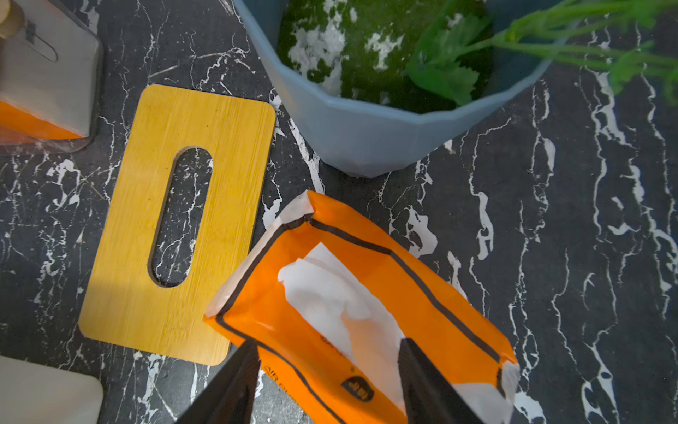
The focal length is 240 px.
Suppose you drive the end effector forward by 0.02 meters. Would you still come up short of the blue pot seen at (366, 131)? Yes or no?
yes

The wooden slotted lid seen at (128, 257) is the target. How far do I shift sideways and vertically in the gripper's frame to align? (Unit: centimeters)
17.1 left / 3.0 down

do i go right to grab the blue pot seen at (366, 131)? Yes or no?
yes

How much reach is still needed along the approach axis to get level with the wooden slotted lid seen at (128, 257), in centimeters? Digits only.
9.9

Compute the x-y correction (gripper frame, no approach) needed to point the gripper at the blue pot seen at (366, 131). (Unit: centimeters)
1.4 right / 7.3 up

